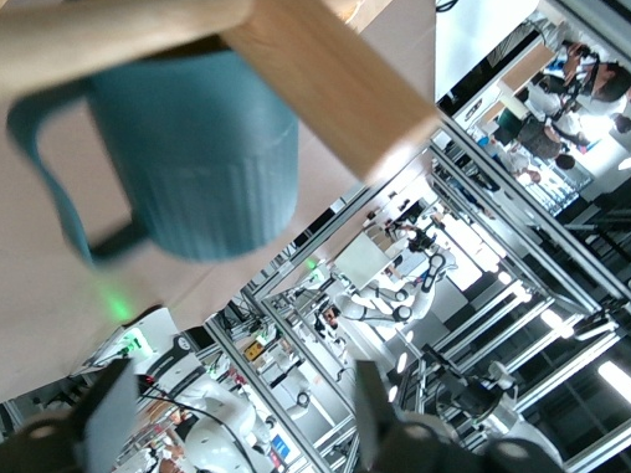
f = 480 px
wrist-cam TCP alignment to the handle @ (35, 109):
Left 2 inches, up 4 inches.
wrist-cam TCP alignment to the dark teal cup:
Left 0 inches, up 3 inches.
